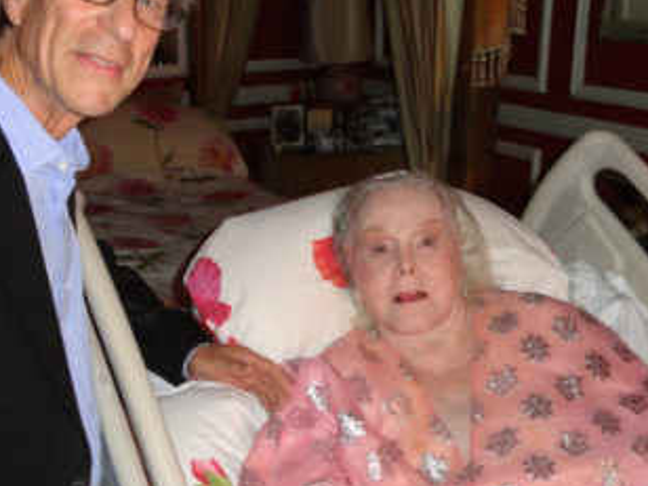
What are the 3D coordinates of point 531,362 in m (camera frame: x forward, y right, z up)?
(1.62, 0.41, -0.24)

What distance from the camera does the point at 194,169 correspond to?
3989 millimetres

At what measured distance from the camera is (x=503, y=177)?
178 inches

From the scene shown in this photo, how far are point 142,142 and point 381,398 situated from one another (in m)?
2.74

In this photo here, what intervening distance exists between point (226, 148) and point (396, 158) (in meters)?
0.95

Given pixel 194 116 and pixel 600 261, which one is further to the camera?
pixel 194 116

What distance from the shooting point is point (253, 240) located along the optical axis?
191 cm

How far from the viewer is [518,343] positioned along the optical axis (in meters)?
1.66

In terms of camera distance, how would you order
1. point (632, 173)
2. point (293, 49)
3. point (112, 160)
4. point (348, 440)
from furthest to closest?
1. point (293, 49)
2. point (112, 160)
3. point (632, 173)
4. point (348, 440)

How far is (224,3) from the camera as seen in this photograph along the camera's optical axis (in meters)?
4.38

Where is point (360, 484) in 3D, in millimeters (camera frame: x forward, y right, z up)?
(1420, 63, -422)

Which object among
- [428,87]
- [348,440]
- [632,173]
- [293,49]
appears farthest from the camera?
[293,49]

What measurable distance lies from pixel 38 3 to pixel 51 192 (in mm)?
254

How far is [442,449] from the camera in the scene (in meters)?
1.48

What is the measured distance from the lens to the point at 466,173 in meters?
2.50

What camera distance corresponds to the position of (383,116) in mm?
4687

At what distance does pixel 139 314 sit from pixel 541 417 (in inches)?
30.7

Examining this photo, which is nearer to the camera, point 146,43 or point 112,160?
point 146,43

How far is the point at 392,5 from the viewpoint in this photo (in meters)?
2.83

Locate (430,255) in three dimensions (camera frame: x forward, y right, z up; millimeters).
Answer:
(1686, 216, -26)

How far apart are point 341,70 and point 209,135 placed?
114 centimetres

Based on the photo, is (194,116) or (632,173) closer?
(632,173)

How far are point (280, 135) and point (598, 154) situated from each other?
9.33ft
